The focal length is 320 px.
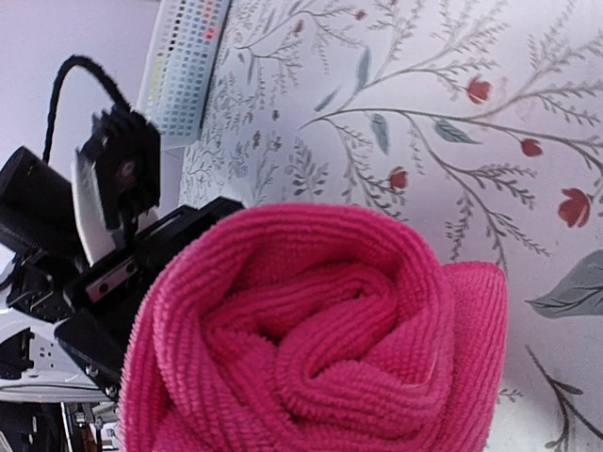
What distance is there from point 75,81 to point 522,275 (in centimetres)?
76.6

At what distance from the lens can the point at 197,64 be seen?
16.70 inches

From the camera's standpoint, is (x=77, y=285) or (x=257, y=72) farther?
(x=257, y=72)

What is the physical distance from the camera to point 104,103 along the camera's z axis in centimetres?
56.2

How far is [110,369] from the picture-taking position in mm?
112

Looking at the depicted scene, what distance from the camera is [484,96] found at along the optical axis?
0.10 m

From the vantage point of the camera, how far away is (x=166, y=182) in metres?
0.66

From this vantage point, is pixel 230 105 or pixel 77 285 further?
pixel 230 105

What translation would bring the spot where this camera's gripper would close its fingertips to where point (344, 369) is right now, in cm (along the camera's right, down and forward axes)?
(0.6, -2.6, -3.9)

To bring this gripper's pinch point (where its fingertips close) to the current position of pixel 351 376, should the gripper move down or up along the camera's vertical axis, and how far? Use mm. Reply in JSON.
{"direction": "up", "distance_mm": 25}

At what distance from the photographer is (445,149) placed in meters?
0.12

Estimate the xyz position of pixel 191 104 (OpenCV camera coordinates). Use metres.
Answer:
(-0.170, -0.182, 0.450)

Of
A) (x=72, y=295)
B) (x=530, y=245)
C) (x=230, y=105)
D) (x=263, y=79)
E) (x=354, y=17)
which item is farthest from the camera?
(x=230, y=105)

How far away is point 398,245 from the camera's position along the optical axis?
0.06 meters

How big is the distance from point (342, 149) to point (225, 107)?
25.7cm

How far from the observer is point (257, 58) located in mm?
292

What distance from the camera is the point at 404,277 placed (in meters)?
0.07

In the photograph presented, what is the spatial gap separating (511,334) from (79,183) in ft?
0.61

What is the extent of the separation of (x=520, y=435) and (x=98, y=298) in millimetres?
205

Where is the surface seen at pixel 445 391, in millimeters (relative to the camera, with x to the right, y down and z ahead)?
(28, 33, 53)

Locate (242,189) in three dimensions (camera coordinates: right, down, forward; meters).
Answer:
(-0.057, -0.033, 0.302)

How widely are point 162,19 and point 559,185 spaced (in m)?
0.47

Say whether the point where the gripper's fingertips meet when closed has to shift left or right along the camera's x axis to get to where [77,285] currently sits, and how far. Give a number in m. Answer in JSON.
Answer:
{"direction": "left", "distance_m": 0.124}

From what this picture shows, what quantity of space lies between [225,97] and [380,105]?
0.29 m

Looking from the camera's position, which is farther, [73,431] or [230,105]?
[73,431]

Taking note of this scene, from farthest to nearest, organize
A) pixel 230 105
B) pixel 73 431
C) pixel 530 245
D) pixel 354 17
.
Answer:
pixel 73 431, pixel 230 105, pixel 354 17, pixel 530 245

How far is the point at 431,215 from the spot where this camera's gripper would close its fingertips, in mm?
80
